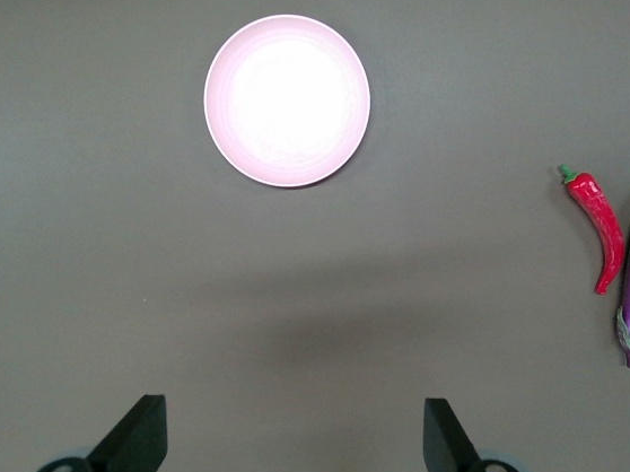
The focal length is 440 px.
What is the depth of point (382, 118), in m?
0.539
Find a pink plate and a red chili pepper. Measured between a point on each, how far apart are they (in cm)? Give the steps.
Pink plate: pixel (287, 84), depth ~ 52.7 cm
Red chili pepper: pixel (583, 185), depth ~ 52.6 cm
Difference in the image plane ~ 37.8 cm
Depth difference = 52.7 - 52.6 = 0.1 cm
Distance = sqrt(difference in the image plane**2 + depth difference**2) = sqrt(37.8**2 + 0.1**2) = 37.8 cm
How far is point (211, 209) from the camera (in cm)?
56.4
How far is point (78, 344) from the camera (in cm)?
60.0
